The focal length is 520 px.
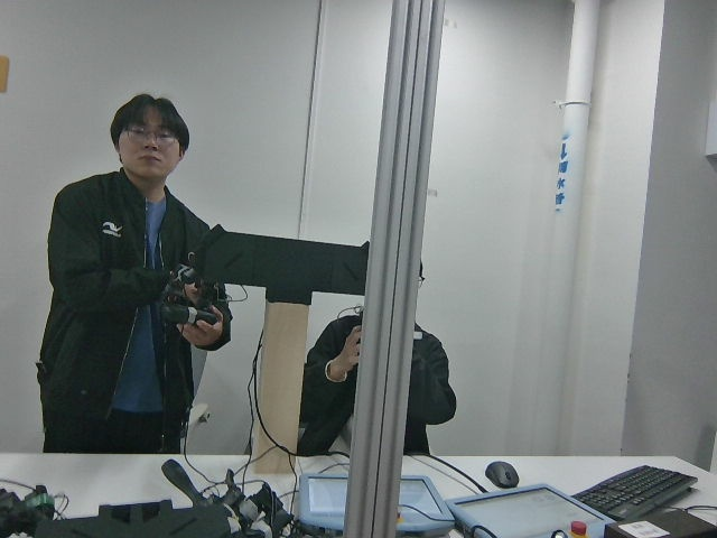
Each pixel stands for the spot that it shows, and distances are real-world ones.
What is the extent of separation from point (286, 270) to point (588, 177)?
1.926 meters

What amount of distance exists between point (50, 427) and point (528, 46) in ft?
9.104

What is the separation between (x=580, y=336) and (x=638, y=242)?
54.4 cm

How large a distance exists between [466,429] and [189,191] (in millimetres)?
1890

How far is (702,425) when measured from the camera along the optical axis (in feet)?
7.736

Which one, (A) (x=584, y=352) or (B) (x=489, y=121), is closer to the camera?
(A) (x=584, y=352)

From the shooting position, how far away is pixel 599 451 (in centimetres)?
235.7

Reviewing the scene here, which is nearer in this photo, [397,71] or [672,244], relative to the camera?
[397,71]

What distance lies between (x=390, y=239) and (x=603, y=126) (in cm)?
225.5

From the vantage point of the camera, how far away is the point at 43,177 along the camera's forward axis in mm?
2280

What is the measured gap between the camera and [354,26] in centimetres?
258.1

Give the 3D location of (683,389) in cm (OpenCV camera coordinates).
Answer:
(145.3, 52.5, 232.2)

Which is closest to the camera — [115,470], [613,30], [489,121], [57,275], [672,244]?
[115,470]

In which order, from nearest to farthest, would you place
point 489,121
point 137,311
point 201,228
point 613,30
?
1. point 137,311
2. point 201,228
3. point 613,30
4. point 489,121

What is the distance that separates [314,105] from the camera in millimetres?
2542

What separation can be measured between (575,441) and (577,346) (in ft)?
1.476

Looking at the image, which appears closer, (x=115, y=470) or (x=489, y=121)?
(x=115, y=470)

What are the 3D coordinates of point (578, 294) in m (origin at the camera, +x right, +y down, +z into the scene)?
(1.080, 0.109, 2.564)

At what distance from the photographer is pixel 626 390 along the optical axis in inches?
88.58

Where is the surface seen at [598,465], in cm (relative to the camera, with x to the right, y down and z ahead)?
(67.8, 54.8, 147.1)

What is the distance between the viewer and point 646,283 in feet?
7.366

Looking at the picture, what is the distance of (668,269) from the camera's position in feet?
7.436

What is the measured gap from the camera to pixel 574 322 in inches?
101.04
